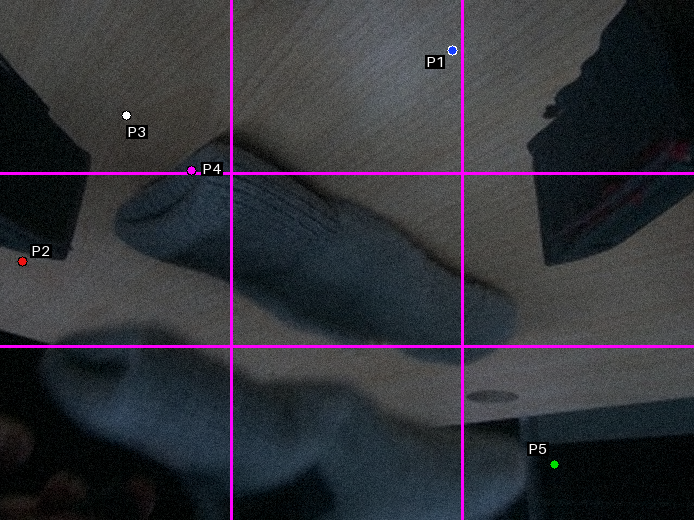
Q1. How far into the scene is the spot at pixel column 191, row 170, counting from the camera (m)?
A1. 0.188 m.

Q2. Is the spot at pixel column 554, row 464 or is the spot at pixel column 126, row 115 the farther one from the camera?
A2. The spot at pixel column 554, row 464.

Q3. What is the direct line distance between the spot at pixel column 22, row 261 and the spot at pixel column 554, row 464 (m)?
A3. 1.249 m.

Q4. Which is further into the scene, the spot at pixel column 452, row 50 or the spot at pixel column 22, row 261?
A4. The spot at pixel column 22, row 261.

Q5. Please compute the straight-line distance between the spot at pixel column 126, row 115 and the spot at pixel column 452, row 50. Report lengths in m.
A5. 0.123 m.

